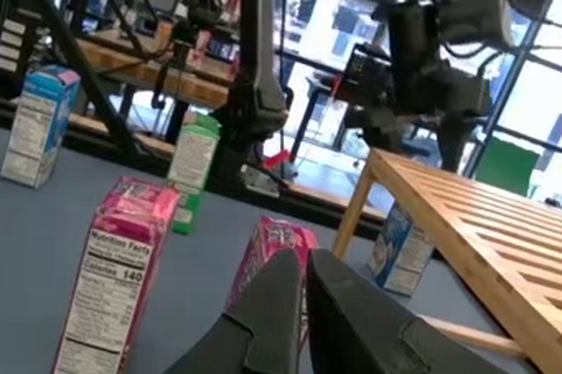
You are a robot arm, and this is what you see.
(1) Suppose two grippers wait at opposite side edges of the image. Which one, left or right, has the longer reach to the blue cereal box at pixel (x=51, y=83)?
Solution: right
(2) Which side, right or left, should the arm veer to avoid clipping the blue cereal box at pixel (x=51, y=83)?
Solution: right
